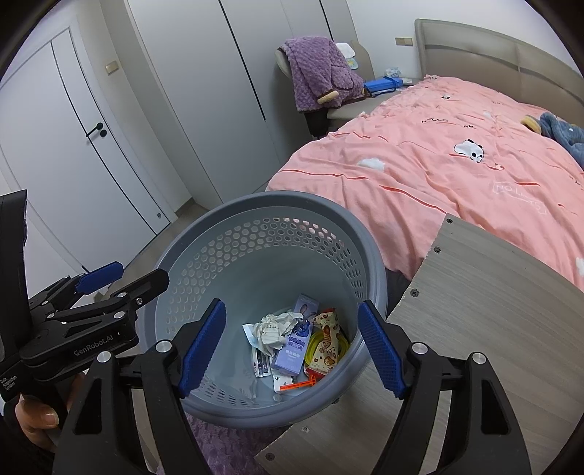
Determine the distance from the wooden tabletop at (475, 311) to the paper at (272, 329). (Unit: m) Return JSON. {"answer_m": 0.286}
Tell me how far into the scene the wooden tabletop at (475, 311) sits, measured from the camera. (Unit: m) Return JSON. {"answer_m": 0.142}
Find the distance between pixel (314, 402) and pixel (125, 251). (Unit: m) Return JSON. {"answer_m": 1.852}
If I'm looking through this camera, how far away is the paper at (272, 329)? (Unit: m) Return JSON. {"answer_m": 0.339}
